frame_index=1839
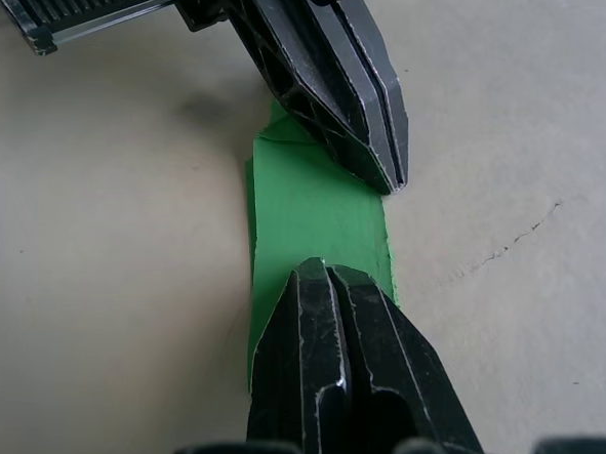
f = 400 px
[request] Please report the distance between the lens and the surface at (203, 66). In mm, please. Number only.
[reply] 143
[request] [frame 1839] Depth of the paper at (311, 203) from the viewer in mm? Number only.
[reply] 115
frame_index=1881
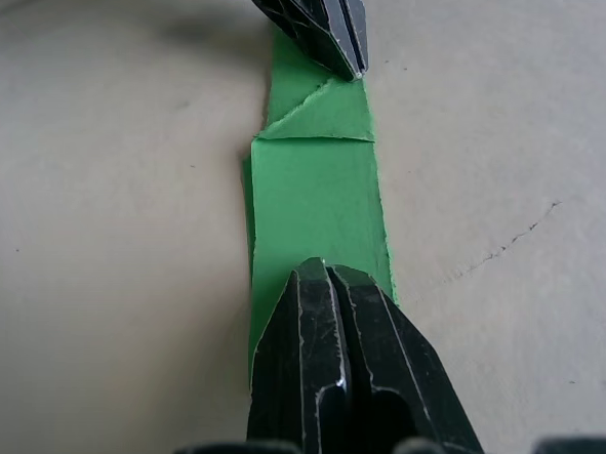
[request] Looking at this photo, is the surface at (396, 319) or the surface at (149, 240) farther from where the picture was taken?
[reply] surface at (149, 240)
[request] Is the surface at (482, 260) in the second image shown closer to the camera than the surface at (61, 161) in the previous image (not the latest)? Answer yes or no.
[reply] yes
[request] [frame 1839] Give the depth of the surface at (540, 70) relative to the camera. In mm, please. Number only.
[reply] 132
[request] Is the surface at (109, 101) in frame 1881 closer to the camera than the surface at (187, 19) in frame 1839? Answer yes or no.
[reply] no
